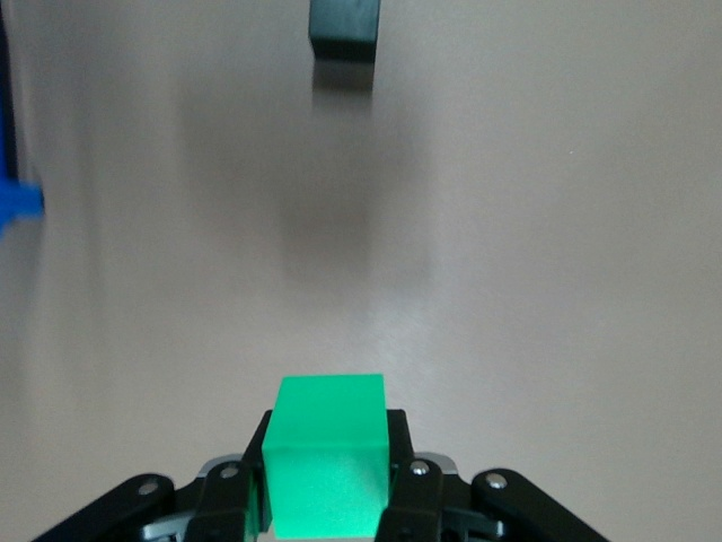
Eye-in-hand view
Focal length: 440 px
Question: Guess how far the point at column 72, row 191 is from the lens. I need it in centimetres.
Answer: About 26 centimetres from the camera.

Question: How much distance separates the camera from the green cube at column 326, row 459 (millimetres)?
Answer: 119 millimetres or so.

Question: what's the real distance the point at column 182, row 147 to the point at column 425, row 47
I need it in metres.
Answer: I'd say 0.15 metres.

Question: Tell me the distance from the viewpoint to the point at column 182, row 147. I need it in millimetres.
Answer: About 255 millimetres.

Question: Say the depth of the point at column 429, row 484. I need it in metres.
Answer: It's 0.11 metres away.

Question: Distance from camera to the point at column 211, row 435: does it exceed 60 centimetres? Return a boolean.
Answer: false

